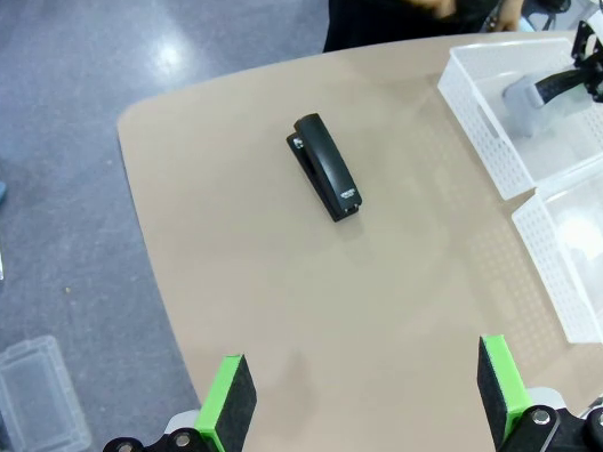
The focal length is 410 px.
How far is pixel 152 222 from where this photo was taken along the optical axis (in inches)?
17.34

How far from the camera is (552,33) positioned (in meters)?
0.668

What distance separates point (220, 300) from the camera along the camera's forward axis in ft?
1.387

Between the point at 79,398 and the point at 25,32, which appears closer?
the point at 79,398

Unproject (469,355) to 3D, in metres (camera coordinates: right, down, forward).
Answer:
(0.194, 0.149, 0.435)

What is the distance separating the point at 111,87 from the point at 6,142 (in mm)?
522

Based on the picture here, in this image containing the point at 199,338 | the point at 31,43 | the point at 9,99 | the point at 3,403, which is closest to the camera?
the point at 199,338

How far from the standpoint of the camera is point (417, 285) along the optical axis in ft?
1.497

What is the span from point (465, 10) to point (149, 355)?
1.281 m

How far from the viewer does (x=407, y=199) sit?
1.609ft

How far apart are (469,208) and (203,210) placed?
32.6cm

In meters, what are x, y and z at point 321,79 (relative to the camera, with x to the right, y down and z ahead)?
(0.025, -0.197, 0.533)

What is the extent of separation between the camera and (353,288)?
0.446 meters

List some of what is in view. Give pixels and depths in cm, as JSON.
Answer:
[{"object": "stapler", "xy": [327, 166], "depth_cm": 43.6}]

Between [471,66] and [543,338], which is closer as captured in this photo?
[543,338]

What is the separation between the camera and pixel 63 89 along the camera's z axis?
152.8 centimetres

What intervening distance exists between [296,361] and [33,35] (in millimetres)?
2109

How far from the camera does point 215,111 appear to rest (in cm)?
49.5
